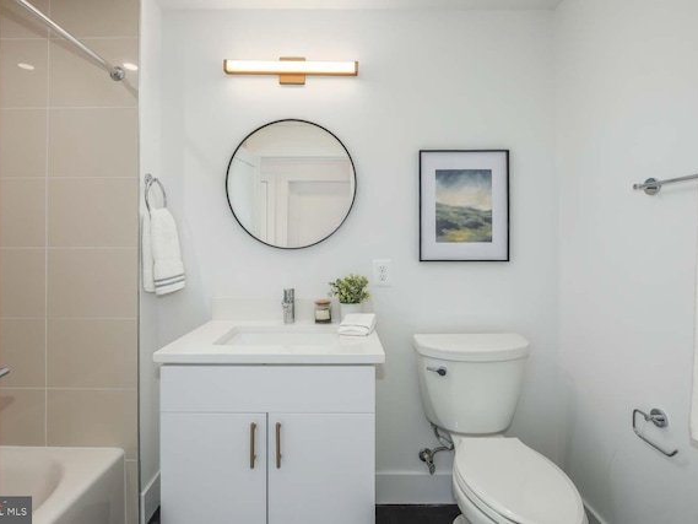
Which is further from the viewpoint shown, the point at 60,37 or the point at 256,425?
the point at 60,37

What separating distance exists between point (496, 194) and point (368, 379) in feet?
3.51

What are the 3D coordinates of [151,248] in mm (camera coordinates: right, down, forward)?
(-831, -56, 1588)

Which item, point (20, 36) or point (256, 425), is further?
point (20, 36)

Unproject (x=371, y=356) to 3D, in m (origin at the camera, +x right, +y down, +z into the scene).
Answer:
(0.07, 0.31, 1.26)

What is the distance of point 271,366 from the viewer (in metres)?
1.27

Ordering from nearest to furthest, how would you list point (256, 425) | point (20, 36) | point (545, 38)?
point (256, 425) → point (20, 36) → point (545, 38)

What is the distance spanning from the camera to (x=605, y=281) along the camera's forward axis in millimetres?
1505

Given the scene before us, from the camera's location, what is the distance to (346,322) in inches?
58.9

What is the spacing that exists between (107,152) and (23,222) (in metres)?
0.44

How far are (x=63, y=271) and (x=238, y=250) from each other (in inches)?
27.9

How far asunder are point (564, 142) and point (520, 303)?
2.47 feet

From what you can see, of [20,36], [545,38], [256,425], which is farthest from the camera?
[545,38]

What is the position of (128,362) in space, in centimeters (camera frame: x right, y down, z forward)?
(-93, 42, 158)

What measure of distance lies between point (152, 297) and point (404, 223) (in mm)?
1204

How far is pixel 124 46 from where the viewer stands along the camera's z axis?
61.5 inches

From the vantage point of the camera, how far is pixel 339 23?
1.77 m

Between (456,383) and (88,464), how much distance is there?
146 cm

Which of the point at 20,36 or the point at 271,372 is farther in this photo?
the point at 20,36

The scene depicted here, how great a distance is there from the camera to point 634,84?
1339 millimetres

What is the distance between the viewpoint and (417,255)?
71.0 inches

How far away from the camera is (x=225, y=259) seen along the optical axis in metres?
1.79

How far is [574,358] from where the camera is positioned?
67.5 inches
